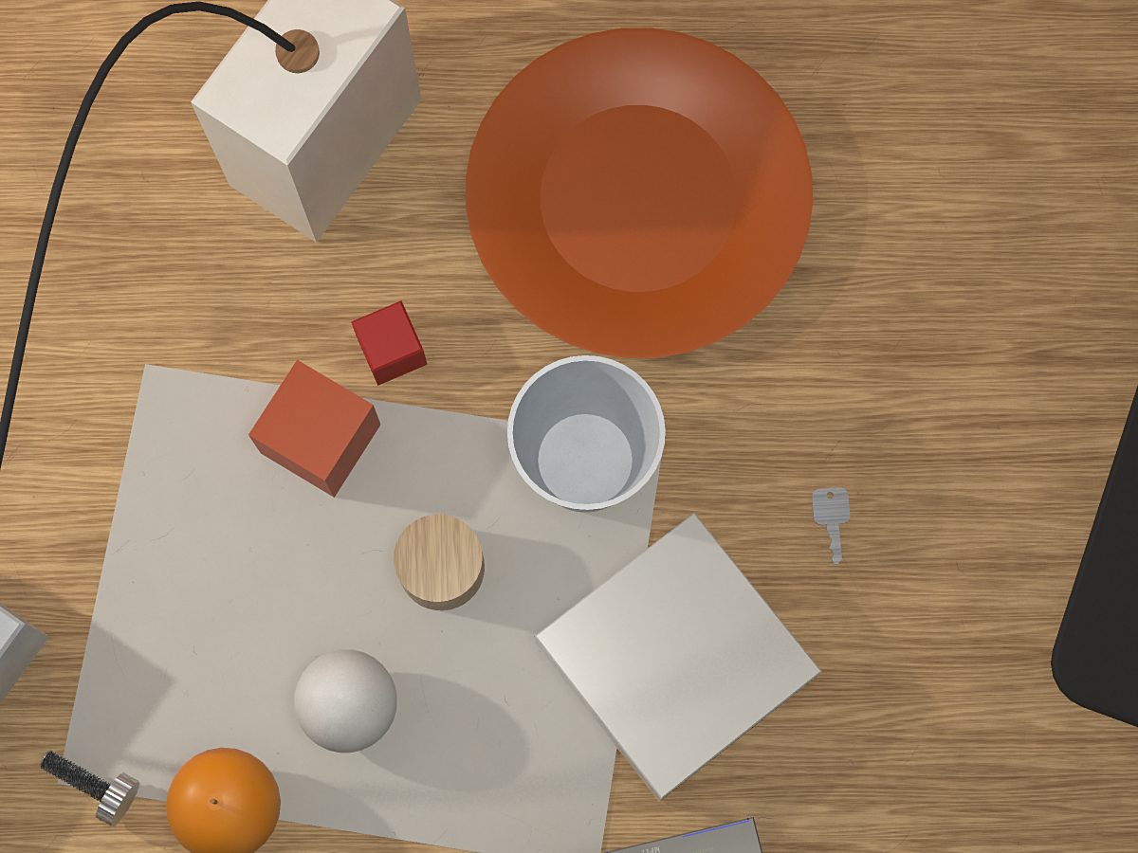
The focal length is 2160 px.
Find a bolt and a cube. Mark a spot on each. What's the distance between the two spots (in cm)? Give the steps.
Bolt: at (95, 787), depth ≈ 119.2 cm
Cube: at (315, 428), depth ≈ 120.4 cm
Offset in the image plane ≈ 23.2 cm
Depth offset = 120.4 - 119.2 = 1.2 cm
Straight-line distance = sqrt(offset in the image plane^2 + depth offset^2) = sqrt(23.2^2 + 1.2^2) = 23.2 cm
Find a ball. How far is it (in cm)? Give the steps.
Pixel: (345, 700)
Edge pixels: (345, 649), (345, 752)
Apparent span = 752 - 649 = 103 px
Real span ≈ 5.5 cm
Distance = focal length * real span / apparent span = 2160 * 5.5 / 103 = 115.3 cm
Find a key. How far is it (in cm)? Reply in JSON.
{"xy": [832, 516], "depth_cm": 124.3}
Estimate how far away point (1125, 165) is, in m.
1.293
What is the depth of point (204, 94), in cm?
115.4
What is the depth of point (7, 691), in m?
1.217
